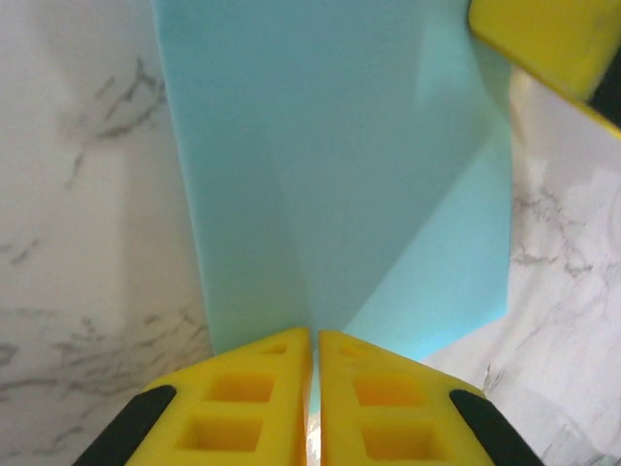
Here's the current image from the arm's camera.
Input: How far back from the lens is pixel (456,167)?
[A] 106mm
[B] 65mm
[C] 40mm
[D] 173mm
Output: A
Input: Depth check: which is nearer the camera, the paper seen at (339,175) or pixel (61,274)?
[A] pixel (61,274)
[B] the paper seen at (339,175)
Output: A
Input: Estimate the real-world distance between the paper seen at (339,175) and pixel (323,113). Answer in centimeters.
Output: 1.4cm.
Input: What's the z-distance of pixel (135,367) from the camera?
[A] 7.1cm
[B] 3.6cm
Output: A
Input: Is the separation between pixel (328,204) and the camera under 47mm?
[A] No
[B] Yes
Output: A
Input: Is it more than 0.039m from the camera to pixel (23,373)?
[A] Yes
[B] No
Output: A
